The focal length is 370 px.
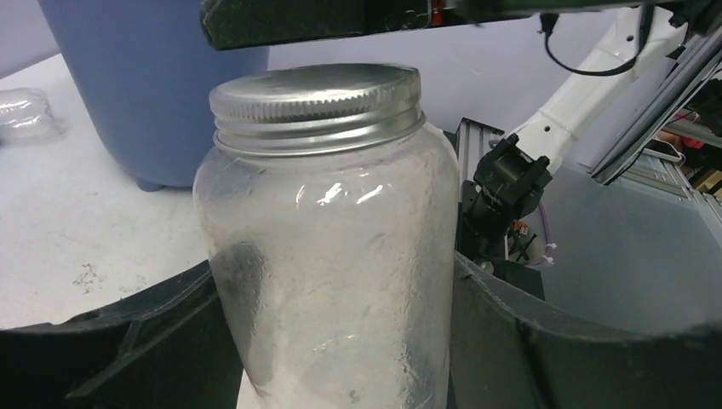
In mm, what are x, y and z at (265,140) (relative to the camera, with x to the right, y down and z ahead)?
(-19, -14, 73)

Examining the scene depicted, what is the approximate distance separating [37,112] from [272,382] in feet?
1.912

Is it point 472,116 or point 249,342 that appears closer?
point 249,342

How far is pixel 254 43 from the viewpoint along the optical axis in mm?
127

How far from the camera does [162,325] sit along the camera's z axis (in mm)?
77

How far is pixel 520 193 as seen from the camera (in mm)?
444

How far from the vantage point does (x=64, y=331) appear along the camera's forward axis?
54 millimetres

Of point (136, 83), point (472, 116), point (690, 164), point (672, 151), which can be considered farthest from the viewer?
point (690, 164)

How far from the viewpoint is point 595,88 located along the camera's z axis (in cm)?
40.3

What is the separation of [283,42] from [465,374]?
0.418 feet

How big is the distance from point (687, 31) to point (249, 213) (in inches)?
19.25

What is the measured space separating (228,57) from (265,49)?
0.067 m

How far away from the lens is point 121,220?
1.448 feet

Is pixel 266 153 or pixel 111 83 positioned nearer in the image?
pixel 266 153

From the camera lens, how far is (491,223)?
50.4 cm

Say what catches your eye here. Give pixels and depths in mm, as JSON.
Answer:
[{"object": "metal lid", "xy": [317, 89], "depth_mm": 70}]

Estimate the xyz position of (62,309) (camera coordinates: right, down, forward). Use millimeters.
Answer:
(-292, 99, 358)

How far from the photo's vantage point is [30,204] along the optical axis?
42.9cm
